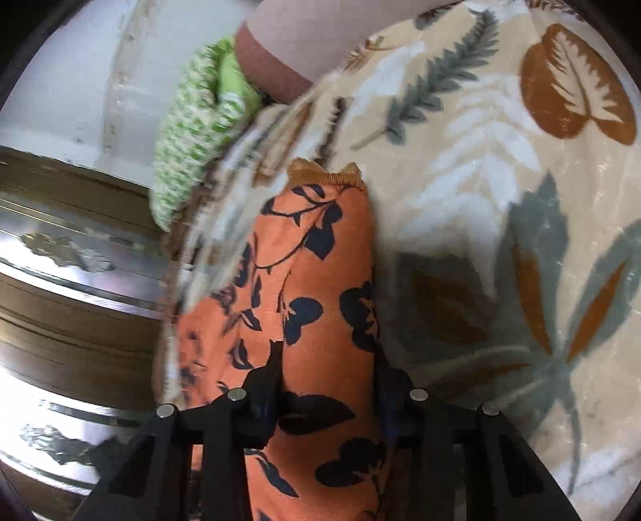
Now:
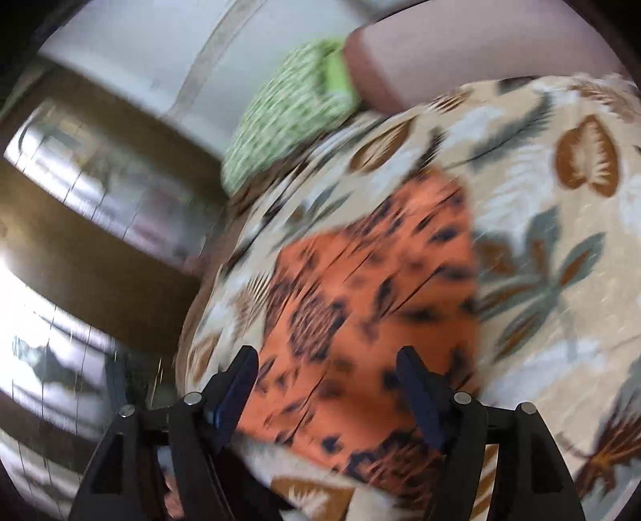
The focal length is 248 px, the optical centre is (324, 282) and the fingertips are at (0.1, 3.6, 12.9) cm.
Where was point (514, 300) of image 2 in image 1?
[483, 393]
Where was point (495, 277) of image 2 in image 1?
[446, 348]
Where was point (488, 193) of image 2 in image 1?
[420, 177]
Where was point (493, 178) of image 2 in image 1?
[426, 147]
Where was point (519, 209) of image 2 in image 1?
[481, 194]
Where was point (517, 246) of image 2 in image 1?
[485, 276]
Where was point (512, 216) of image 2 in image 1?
[470, 213]
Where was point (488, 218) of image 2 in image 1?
[425, 224]
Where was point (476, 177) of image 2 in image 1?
[398, 153]
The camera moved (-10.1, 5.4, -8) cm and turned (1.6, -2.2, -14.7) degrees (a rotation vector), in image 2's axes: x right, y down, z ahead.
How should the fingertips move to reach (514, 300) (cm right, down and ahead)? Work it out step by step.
In image 1: (483, 393)
Lens distortion: too large to triangulate
Estimated depth ~ 16.2 cm
Right of the camera ~ 15.9 cm
Down from the camera ~ 1.5 cm
Offset = (right, down, depth) - fingertips = (15.9, 1.5, 16.2) - (0.1, 3.6, 12.9) = (15.8, -2.1, 3.3) cm
Between the fingers? no
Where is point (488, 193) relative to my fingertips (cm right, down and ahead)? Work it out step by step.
In image 1: (420, 177)
Lens distortion: too large to triangulate
Estimated depth ~ 21.7 cm
Right of the camera ~ 18.1 cm
Down from the camera ~ -9.8 cm
Offset = (right, down, depth) - fingertips = (18.1, -9.8, 21.7) - (0.1, 3.6, 12.9) = (18.0, -13.4, 8.8) cm
Between the fingers? no
